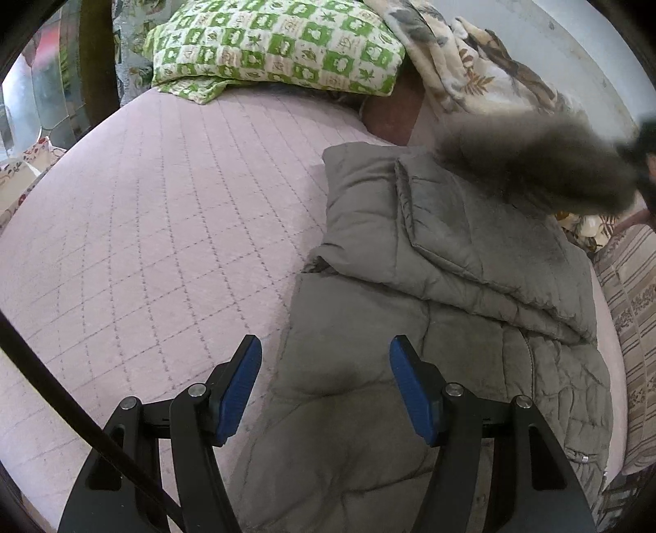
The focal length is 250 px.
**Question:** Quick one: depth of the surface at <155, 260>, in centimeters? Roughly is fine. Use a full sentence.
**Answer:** The surface at <155, 260> has a depth from the camera of 19 cm.

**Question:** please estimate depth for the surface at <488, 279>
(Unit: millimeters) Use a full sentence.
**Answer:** From the viewpoint of this photo, the surface at <488, 279> is 187 mm away.

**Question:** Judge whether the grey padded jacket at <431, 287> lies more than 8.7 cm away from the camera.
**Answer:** yep

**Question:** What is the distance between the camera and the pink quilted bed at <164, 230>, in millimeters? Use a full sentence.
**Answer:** The range from the camera to the pink quilted bed at <164, 230> is 206 mm.

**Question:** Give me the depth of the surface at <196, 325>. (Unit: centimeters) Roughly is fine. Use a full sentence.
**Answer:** Measured from the camera, the surface at <196, 325> is 17 cm away.

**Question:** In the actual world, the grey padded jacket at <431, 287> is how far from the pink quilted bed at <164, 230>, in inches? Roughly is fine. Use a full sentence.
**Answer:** distance from the grey padded jacket at <431, 287> to the pink quilted bed at <164, 230> is roughly 10 in

